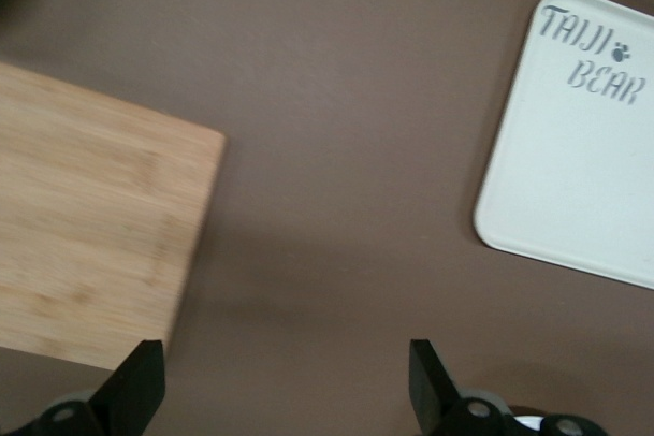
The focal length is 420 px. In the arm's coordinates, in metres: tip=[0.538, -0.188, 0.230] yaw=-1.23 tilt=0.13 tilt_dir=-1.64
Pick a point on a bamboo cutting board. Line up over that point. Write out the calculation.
Bamboo cutting board: pixel (89, 184)
Going straight down, the gripper lands at: (274, 223)
Offset right in the image ≈ -0.159 m
Offset up in the image ≈ 0.046 m
Image right, in the arm's axes = (cos(yaw), sin(yaw)) = (cos(-1.23), sin(-1.23)) = (0.334, -0.942)
Image up, in the arm's axes = (-sin(yaw), cos(yaw)) = (0.942, 0.334)
Move = offset right * image right + offset up * image up = -0.159 * (0.334, -0.942) + 0.046 * (0.942, 0.334) = (-0.010, 0.165) m
Goal = tip + move = (0.538, -0.188) + (-0.010, 0.165) = (0.528, -0.023) m
Length of the move = sqrt((-0.010)^2 + 0.165^2) = 0.165 m
Lined up to begin with (within 0.02 m)? 0.165 >= 0.02, so no
